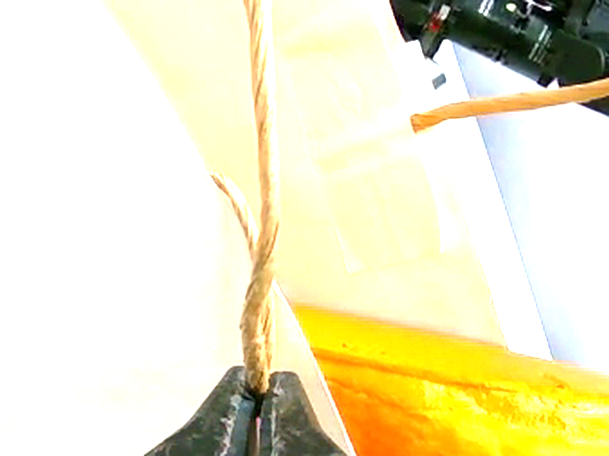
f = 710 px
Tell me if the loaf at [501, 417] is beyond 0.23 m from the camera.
Nope.
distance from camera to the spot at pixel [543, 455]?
0.145 m.
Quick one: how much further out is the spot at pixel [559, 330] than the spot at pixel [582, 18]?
0.287 m.
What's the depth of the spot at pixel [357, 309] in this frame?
0.229 m.
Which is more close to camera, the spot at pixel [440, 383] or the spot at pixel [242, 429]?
The spot at pixel [242, 429].
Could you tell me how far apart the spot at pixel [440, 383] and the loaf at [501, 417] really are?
0.015 m.
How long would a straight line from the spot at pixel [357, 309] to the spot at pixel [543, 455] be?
0.093 m.
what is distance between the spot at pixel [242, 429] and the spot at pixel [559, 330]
0.837 m.
